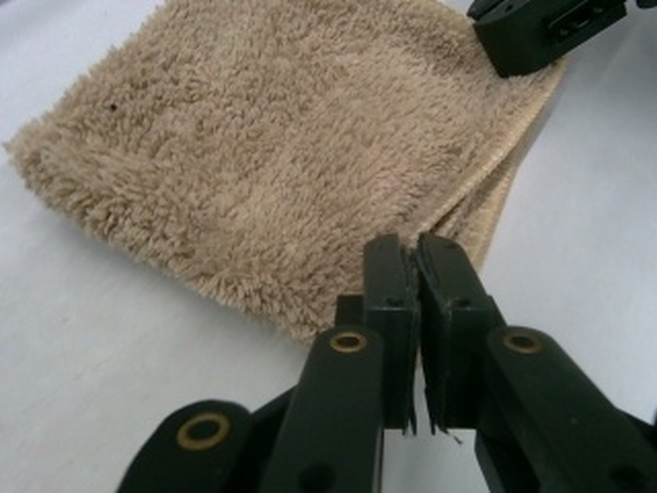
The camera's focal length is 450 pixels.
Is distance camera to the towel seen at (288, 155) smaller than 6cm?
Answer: no
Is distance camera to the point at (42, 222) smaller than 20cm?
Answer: yes
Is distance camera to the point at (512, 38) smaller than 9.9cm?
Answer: no
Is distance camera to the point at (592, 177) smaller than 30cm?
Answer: yes
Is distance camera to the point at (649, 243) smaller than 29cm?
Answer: yes
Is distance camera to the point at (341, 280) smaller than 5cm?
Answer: no
